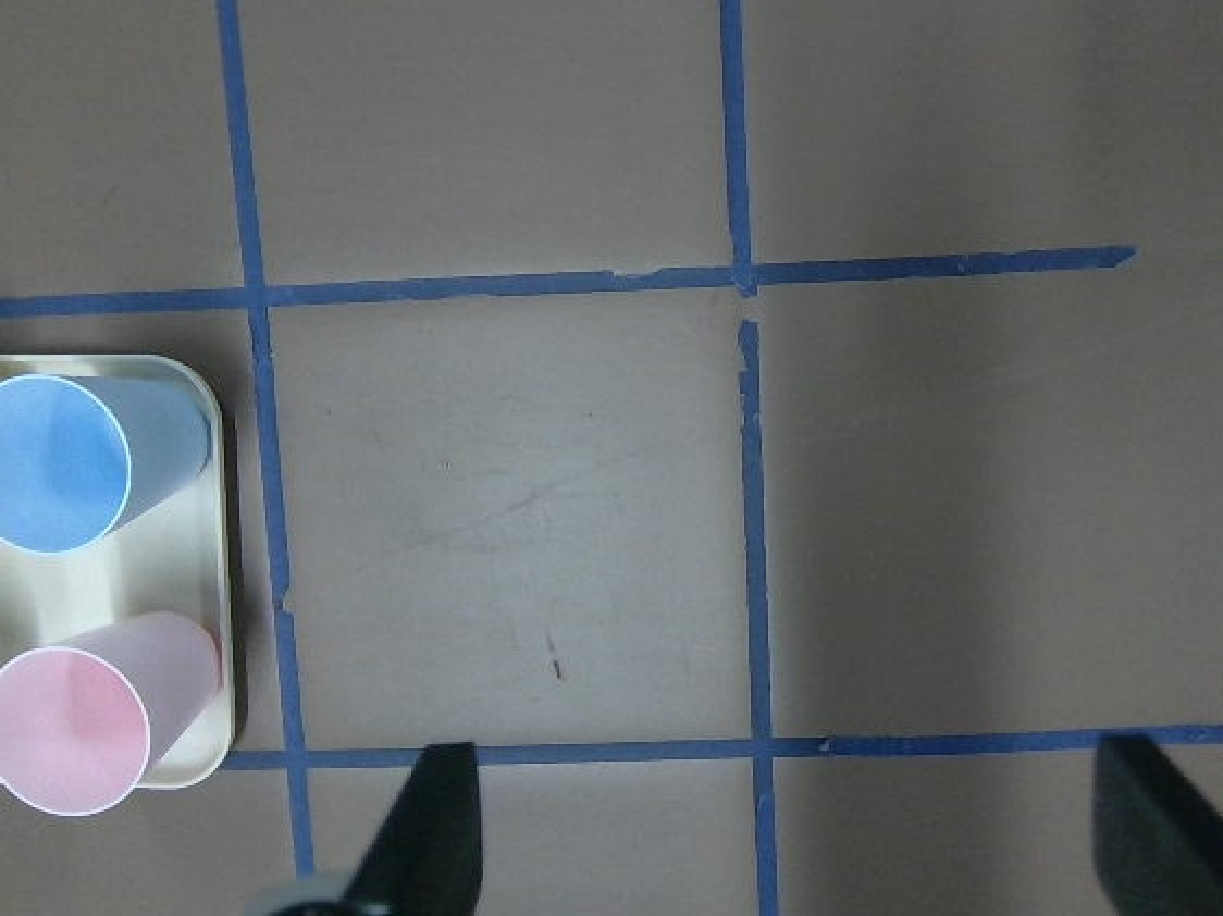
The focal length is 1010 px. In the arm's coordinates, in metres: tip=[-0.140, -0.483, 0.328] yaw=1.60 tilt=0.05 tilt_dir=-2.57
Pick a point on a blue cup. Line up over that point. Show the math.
Blue cup: at (66, 473)
Spot straight below the gripper: (752, 466)
Error right in the picture ≈ -0.324 m
Error up in the picture ≈ 0.006 m
Picture right, in the arm's axes = (cos(yaw), sin(yaw)) = (cos(1.60), sin(1.60)) = (-0.029, 1.000)
Picture up, in the arm's axes = (-sin(yaw), cos(yaw)) = (-1.000, -0.029)
Move = error right · picture right + error up · picture up = -0.324 · (-0.029, 1.000) + 0.006 · (-1.000, -0.029) = (0.003, -0.324) m
Target = tip + move = (-0.140, -0.483) + (0.003, -0.324) = (-0.137, -0.807) m
Length of the move = √(0.003² + (-0.324)²) = 0.324 m
Lined up before moving (within 0.02 m)? 0.324 ≥ 0.02, so no
